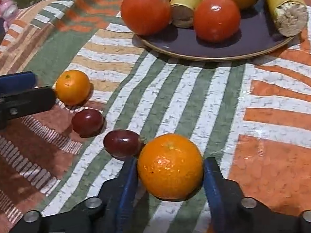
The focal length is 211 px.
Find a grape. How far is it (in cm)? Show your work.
Location: (87, 121)
Edge pixels: (82, 109), (94, 137)
Apparent span = sqrt((94 - 82)^2 + (137 - 109)^2) = 30 px
True span: about 2.3 cm
Depth = focal length * true span / apparent span = 211 * 2.3 / 30 = 16.2 cm
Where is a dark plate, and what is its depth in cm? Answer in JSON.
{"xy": [252, 40], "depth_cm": 17.9}
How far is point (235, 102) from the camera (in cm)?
14.6
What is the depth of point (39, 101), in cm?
13.1
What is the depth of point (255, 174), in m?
0.115
